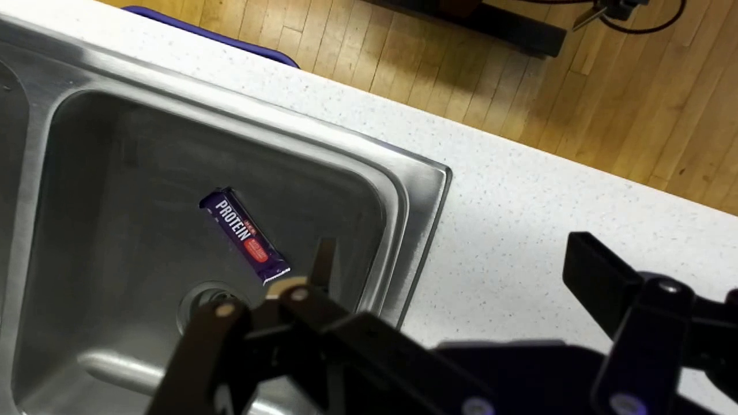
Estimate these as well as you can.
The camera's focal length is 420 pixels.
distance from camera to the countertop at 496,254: 43.1 cm.
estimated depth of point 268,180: 55.8 cm.
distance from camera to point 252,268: 58.8 cm.
